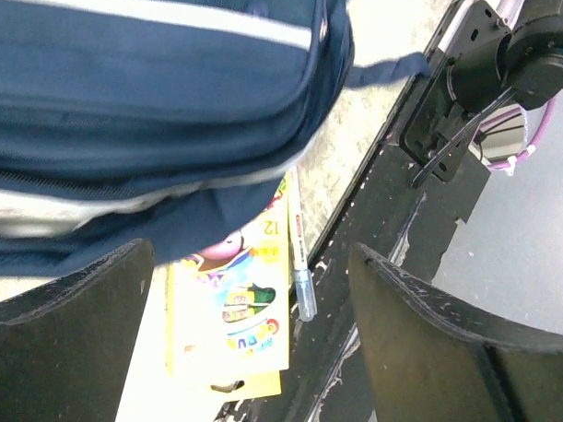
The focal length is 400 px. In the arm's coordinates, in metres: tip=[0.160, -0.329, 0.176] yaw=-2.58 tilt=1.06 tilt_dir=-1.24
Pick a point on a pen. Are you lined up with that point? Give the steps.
Pen: pixel (299, 275)
Going straight down, the gripper lands at: (190, 250)
Error right in the image ≈ 0.097 m
Error up in the image ≈ -0.019 m
Image right, in the arm's axes = (cos(yaw), sin(yaw)) = (cos(-2.58), sin(-2.58)) = (-0.846, -0.533)
Image up, in the arm's axes = (-sin(yaw), cos(yaw)) = (0.533, -0.846)
Move = error right · image right + error up · image up = 0.097 · (-0.846, -0.533) + (-0.019) · (0.533, -0.846) = (-0.092, -0.036) m
Goal = tip + move = (0.160, -0.329) + (-0.092, -0.036) = (0.068, -0.365) m
Length of the move = √((-0.092)² + (-0.036)²) = 0.099 m
Lined up (within 0.02 m)? 0.099 ≥ 0.02, so no
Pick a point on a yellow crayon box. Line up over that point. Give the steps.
Yellow crayon box: pixel (232, 320)
Going straight down, the gripper lands at: (190, 250)
Error right in the image ≈ 0.039 m
Error up in the image ≈ -0.051 m
Image right, in the arm's axes = (cos(yaw), sin(yaw)) = (cos(-2.58), sin(-2.58)) = (-0.846, -0.533)
Image up, in the arm's axes = (-sin(yaw), cos(yaw)) = (0.533, -0.846)
Move = error right · image right + error up · image up = 0.039 · (-0.846, -0.533) + (-0.051) · (0.533, -0.846) = (-0.060, 0.022) m
Goal = tip + move = (0.160, -0.329) + (-0.060, 0.022) = (0.100, -0.307) m
Length of the move = √((-0.060)² + 0.022²) = 0.064 m
Lined up already (within 0.02 m)? 0.064 ≥ 0.02, so no
